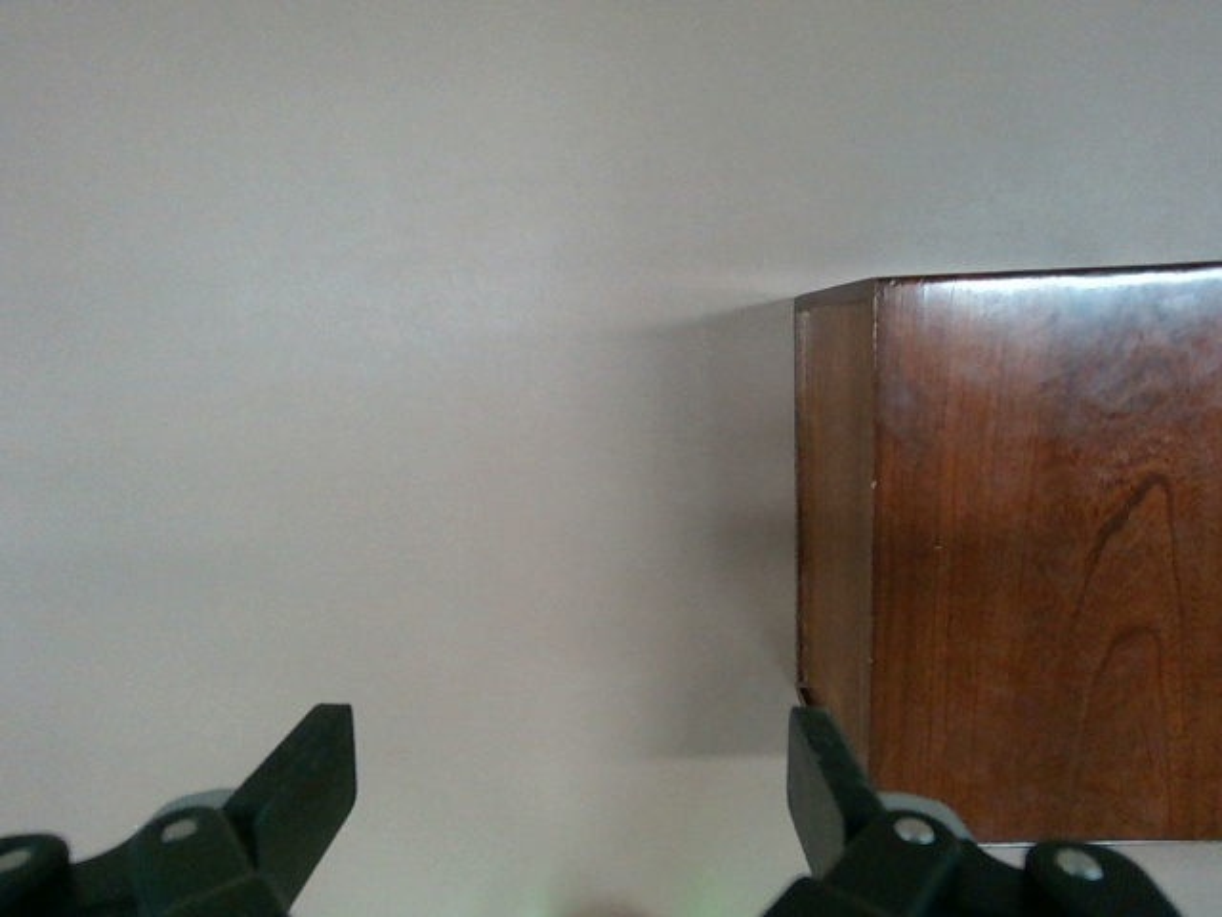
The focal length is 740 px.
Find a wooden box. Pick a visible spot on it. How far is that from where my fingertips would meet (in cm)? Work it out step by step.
Where the fingertips would meet: pixel (570, 746), depth ≈ 16.4 cm
Wooden box: pixel (1012, 430), depth ≈ 41.0 cm
Ahead = object depth − fingertip depth = 41.0 − 16.4 = 24.6 cm
Right of the fingertips ≈ 23.1 cm
Down from the fingertips ≈ -8.2 cm
Total distance = √(ahead² + right² + down²) = √(24.6² + 23.1² + (-8.2)²) = 34.7 cm
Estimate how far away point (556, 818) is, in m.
0.70
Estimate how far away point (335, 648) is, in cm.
67.5
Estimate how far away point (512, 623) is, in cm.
66.5
